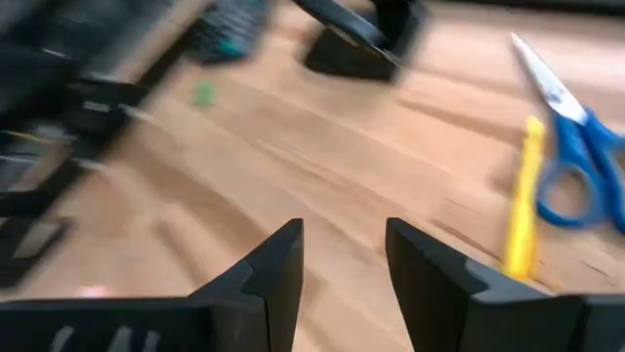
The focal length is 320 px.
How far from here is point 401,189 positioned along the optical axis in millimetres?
278

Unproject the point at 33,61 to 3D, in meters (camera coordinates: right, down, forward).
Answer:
(-0.374, -0.151, 0.411)

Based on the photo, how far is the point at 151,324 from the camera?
0.115 ft

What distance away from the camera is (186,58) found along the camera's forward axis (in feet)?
1.807

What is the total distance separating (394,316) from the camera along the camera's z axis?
233mm

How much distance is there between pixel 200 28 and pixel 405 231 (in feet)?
1.936

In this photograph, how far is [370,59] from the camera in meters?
0.347

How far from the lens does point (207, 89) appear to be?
1.576 feet

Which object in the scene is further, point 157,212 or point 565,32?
point 157,212

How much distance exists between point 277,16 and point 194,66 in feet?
0.533

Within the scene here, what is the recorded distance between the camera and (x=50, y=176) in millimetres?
507

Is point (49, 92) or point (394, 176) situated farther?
point (49, 92)

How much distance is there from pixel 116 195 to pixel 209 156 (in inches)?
6.47

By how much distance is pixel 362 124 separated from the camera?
1.077 ft

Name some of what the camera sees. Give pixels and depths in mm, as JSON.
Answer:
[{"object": "thin yellow pen", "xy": [522, 200], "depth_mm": 230}]

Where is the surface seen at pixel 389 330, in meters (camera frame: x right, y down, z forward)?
(0.051, 0.113, 0.230)

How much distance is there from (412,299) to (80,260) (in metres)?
0.479

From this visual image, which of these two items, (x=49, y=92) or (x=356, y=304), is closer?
(x=356, y=304)
